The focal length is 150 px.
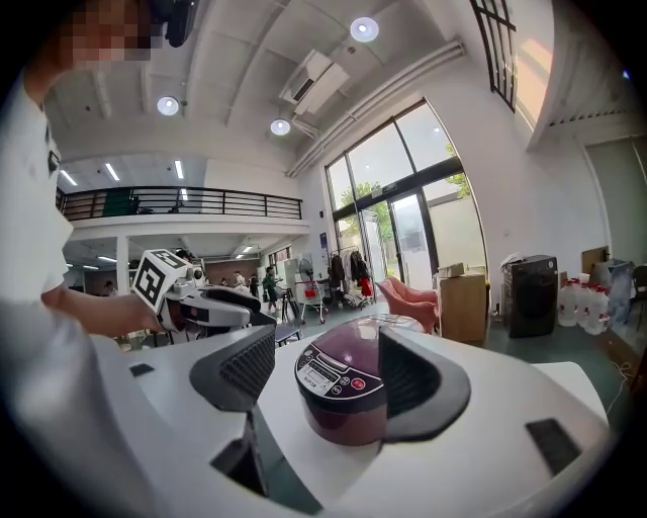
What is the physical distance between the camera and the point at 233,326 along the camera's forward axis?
19.0 centimetres

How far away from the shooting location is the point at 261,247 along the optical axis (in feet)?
19.935

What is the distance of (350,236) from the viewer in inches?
172.23

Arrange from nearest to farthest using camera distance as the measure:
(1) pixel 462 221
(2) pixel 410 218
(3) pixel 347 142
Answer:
(1) pixel 462 221
(2) pixel 410 218
(3) pixel 347 142

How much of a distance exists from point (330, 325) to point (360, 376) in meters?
2.834

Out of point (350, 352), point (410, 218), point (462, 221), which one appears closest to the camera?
point (350, 352)

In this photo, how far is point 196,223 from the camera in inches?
127.26

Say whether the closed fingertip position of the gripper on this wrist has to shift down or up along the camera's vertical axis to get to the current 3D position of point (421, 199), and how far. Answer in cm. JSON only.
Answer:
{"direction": "up", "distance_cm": 116.4}

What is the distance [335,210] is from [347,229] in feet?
2.469

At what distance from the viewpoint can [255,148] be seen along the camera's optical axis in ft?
15.117

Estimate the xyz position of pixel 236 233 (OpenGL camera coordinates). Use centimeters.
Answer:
(-243.9, 56.8, -389.2)

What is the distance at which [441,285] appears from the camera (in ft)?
4.949

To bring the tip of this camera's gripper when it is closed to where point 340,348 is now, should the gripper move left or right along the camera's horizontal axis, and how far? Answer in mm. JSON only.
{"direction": "right", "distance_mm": 43}

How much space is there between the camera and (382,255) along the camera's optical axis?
12.980ft

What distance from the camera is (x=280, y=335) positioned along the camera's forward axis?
1642mm

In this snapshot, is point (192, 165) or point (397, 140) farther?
point (192, 165)

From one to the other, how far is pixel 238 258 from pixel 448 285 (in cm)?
729.0

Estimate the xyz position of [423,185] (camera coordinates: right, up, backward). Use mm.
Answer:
(2046, 1407, -2697)

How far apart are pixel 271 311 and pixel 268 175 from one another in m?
4.685

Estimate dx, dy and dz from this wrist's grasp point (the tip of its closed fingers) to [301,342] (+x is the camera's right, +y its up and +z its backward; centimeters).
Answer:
(-12.1, -45.8, -69.9)

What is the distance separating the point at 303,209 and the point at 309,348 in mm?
5463

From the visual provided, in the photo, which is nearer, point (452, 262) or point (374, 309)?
point (452, 262)

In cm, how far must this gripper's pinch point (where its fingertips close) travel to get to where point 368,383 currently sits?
19.7

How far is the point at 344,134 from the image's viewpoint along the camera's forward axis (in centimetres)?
370.5

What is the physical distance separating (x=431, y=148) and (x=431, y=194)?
3.414 ft

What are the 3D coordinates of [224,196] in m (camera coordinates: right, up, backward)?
(-2.940, 1.689, -3.936)

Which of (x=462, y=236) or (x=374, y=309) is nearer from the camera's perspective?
(x=462, y=236)
